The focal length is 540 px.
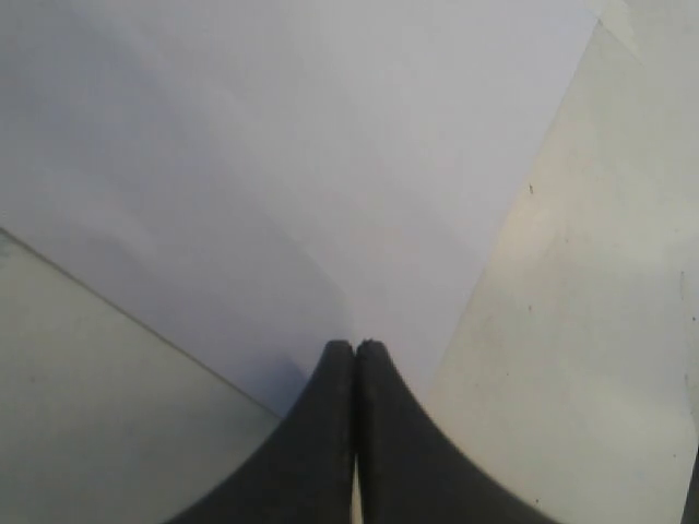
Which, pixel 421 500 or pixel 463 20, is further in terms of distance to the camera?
pixel 463 20

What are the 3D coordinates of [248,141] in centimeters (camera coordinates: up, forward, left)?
(2.3, 12.7, 2.4)

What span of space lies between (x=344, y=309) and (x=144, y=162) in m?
0.059

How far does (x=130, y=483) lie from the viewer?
103 millimetres

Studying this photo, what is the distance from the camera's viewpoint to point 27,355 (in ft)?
0.314

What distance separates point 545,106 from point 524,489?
5.16 inches

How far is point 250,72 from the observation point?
5.11 inches

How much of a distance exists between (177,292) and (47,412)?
0.102ft

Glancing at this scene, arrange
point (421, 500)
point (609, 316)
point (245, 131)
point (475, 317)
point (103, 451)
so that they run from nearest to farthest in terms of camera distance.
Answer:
point (421, 500) → point (103, 451) → point (245, 131) → point (475, 317) → point (609, 316)

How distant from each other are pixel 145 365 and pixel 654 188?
0.223m

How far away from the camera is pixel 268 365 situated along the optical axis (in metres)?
0.123

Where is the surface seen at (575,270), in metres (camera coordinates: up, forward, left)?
(-0.012, 0.197, -0.083)

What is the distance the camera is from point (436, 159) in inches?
6.41

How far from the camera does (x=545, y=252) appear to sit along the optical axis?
188mm

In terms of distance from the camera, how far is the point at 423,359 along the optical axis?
5.92 inches

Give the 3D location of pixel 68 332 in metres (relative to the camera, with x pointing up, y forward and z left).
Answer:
(-0.017, 0.100, 0.052)

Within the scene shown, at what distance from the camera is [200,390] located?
0.114m

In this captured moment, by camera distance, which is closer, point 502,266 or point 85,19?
point 85,19

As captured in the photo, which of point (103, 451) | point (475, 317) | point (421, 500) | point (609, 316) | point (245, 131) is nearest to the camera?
point (421, 500)

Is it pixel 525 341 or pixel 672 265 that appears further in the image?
pixel 672 265

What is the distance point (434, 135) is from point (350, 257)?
1.97 inches

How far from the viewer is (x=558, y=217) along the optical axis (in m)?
0.195
